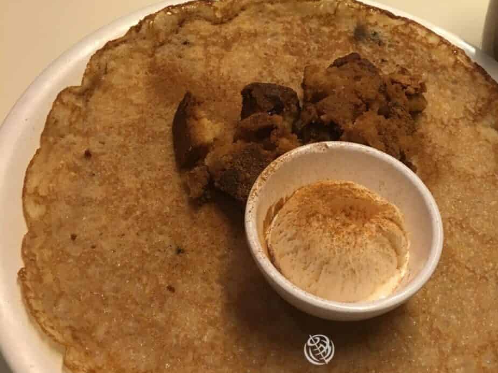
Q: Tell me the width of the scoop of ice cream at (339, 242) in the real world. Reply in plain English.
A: Just about 6.9 cm.
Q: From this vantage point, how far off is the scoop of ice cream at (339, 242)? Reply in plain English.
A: 41.6 cm.
